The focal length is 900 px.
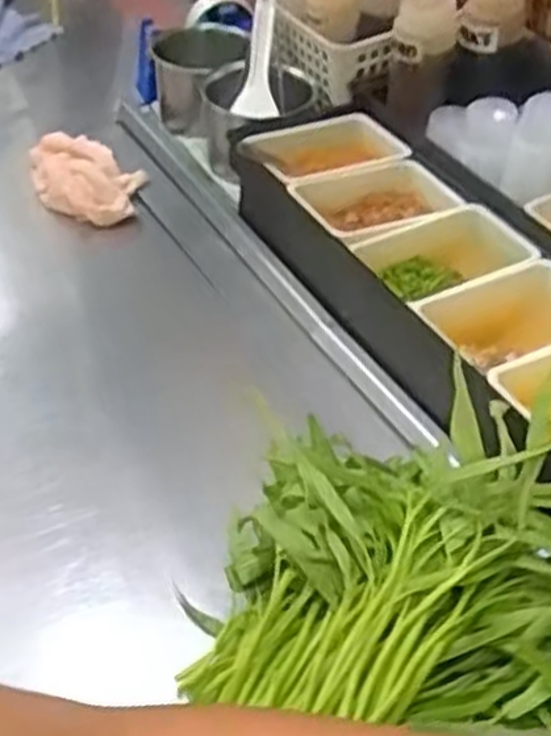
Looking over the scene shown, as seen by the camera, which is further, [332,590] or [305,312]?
[305,312]

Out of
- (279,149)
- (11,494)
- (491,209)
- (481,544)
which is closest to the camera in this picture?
(481,544)

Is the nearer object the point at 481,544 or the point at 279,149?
the point at 481,544

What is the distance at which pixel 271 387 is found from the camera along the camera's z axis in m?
0.95

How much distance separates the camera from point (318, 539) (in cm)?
53.2

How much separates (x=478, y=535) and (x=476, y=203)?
0.39 meters

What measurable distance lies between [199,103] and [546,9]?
372 millimetres

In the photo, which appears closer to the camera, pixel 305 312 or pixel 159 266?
pixel 305 312

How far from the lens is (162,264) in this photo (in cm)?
92.1

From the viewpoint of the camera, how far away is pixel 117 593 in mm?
603

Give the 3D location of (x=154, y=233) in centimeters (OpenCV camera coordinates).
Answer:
(-12.4, -13.8, 92.6)

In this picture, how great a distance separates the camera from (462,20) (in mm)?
840

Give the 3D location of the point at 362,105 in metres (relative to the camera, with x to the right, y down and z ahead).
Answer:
(0.087, -0.268, 0.950)

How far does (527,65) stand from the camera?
0.90 m

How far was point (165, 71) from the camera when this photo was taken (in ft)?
3.37

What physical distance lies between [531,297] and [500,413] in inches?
7.52

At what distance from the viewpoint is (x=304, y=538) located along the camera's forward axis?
53.4cm

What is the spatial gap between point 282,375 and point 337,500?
407mm

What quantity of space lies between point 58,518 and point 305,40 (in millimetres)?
565

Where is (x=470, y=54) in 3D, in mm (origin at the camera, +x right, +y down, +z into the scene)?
(181, -294, 882)

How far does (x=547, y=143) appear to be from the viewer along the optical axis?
2.576 feet

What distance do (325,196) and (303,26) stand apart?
0.714 feet

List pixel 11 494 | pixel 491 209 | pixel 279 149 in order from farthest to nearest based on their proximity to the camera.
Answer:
pixel 279 149 → pixel 491 209 → pixel 11 494
